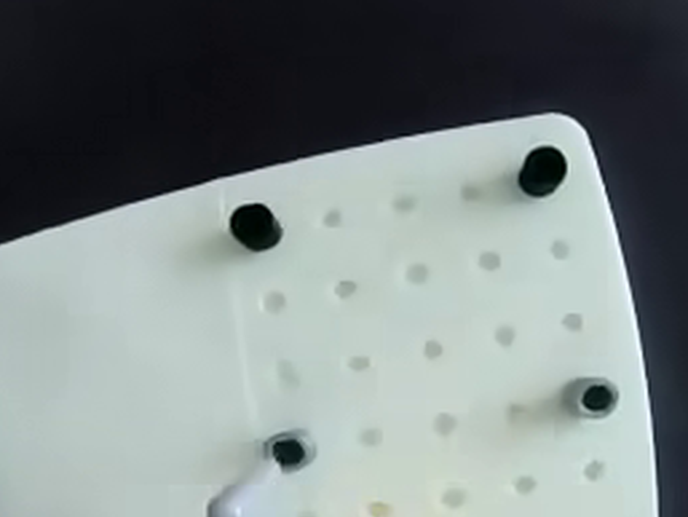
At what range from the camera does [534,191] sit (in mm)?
155

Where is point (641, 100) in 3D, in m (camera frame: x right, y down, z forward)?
(0.100, -0.055, 0.166)

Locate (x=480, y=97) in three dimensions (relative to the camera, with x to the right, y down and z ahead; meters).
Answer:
(0.044, -0.051, 0.171)

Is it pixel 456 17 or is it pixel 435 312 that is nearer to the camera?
pixel 435 312

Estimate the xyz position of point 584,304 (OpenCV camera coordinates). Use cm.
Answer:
(6.8, 1.1, 14.9)

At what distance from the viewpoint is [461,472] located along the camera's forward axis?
0.467 ft

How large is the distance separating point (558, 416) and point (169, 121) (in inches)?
5.95

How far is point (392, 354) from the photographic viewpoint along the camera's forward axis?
5.96 inches

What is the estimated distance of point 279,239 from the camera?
0.161 m

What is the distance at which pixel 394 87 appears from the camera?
17.5 cm

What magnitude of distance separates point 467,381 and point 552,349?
0.085 feet

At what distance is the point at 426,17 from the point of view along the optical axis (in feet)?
0.591

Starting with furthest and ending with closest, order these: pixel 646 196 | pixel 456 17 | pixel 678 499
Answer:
pixel 456 17 > pixel 646 196 > pixel 678 499

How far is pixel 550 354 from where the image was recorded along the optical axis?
0.482 ft

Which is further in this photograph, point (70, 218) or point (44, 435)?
point (70, 218)

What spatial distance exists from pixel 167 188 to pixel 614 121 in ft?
0.479

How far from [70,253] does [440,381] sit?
4.77 inches

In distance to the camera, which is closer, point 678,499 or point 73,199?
point 678,499

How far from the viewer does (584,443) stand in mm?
141

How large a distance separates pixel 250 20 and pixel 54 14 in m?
0.091

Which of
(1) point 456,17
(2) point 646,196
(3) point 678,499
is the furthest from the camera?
(1) point 456,17

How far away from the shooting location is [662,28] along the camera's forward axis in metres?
0.172
